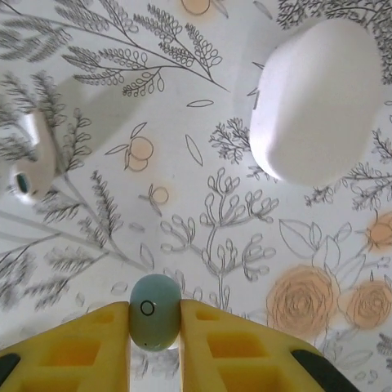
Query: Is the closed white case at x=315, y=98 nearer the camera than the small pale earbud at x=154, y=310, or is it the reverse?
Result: The small pale earbud.
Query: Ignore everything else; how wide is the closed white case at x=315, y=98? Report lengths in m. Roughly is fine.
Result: ~0.04 m.
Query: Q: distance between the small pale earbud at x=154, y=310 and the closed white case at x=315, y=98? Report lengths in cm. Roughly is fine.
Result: ~9 cm.
